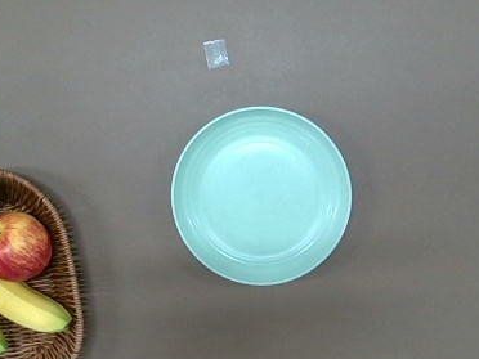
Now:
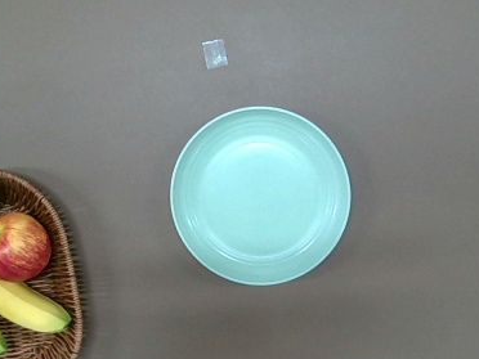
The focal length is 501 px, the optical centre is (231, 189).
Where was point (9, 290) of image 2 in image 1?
[10, 289]
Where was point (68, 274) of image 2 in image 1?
[69, 274]
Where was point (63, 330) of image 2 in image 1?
[64, 329]
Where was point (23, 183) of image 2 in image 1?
[24, 182]
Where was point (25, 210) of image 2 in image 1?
[25, 209]
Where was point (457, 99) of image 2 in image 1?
[459, 100]
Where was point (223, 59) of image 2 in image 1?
[224, 59]
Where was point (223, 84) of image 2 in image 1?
[224, 84]
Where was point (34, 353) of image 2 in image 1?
[34, 352]
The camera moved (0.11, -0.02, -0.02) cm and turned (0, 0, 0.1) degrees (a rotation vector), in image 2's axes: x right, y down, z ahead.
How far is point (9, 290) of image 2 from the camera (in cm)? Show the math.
Same point in image 1: (10, 289)
Lens distortion: small
With the camera's turn undone = (10, 289) rotated by (0, 0, -0.1) degrees = (10, 289)
Shift in x = 10 - 9 = 1 px, too small to triangulate
Depth by eye ~ 55.2 cm
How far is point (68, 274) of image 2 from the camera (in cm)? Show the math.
Same point in image 1: (69, 274)
Lens distortion: small
With the camera's turn undone = (69, 274) rotated by (0, 0, -0.1) degrees = (69, 274)
Shift in x = 69 - 68 = 1 px, too small to triangulate
Depth by eye ~ 57.4 cm
